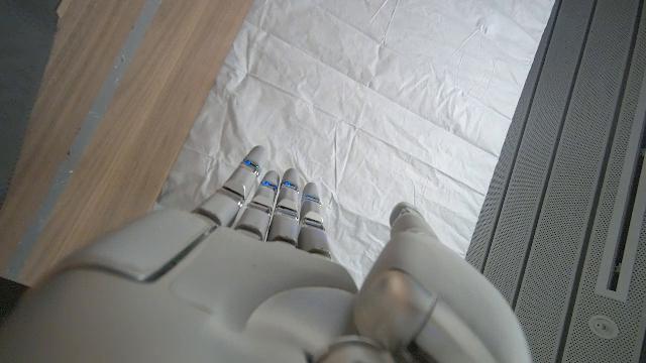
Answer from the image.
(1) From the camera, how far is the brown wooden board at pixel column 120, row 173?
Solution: 32.0 cm
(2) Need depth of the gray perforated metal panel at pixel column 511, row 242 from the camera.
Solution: 124.2 cm
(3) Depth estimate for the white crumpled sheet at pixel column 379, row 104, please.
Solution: 61.5 cm
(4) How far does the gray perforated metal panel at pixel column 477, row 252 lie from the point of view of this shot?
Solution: 136.0 cm
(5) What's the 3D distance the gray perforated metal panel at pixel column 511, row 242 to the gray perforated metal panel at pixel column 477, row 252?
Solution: 17.6 cm
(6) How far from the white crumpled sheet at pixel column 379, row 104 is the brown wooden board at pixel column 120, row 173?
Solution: 57.1 cm
